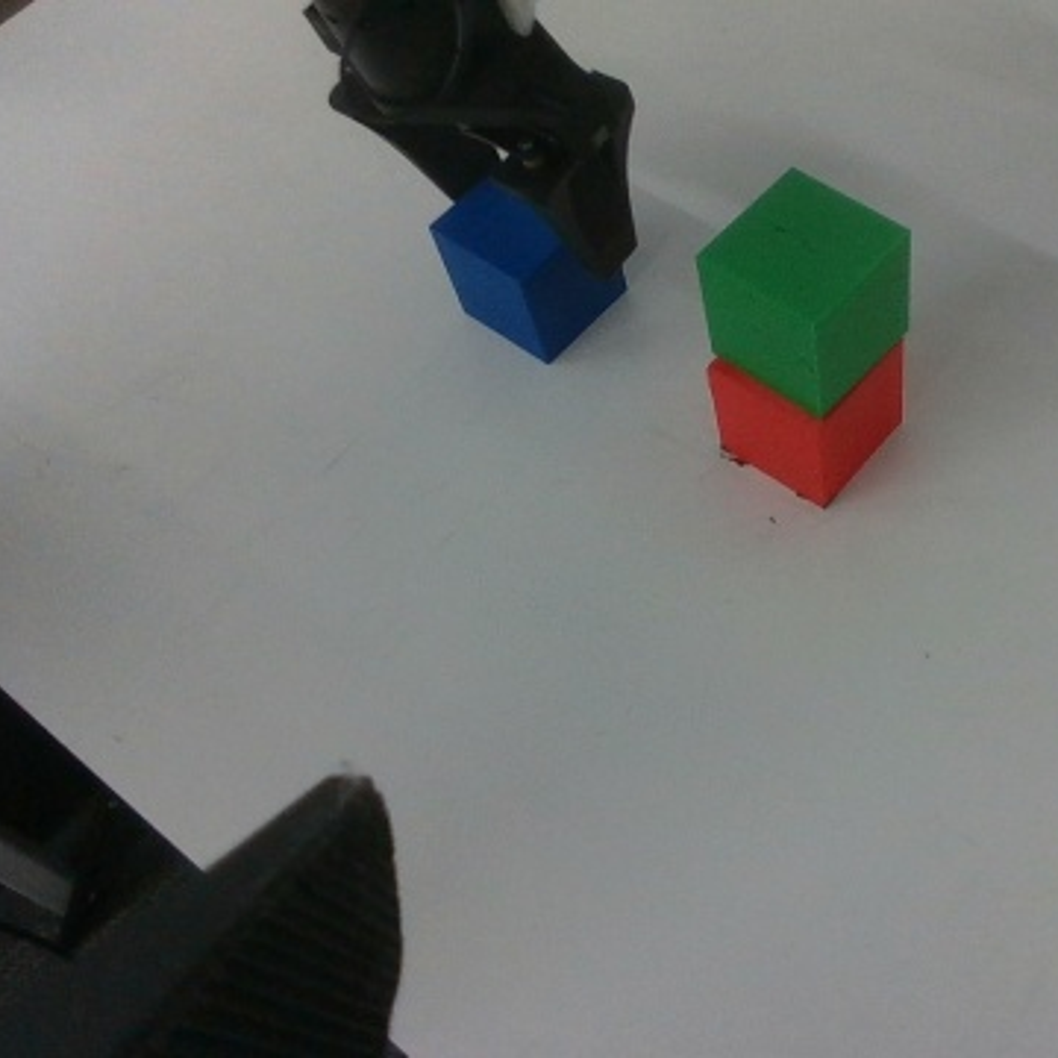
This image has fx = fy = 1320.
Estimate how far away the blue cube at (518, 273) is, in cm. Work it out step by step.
Actual size: about 7.0 cm
Edges: (441, 218), (589, 324)
Size in pixels = sqrt((589 - 441)^2 + (324 - 218)^2) = 182 px
Depth = focal length * actual size / size in pixels = 1320 * 7.0 / 182 = 50.8 cm
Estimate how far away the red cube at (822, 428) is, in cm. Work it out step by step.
Actual size: about 6.6 cm
Edges: (722, 437), (901, 422)
Size in pixels = sqrt((901 - 722)^2 + (437 - 422)^2) = 180 px
Depth = focal length * actual size / size in pixels = 1320 * 6.6 / 180 = 48.4 cm
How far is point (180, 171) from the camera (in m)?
0.609
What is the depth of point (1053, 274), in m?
0.539
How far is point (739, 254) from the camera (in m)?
0.419
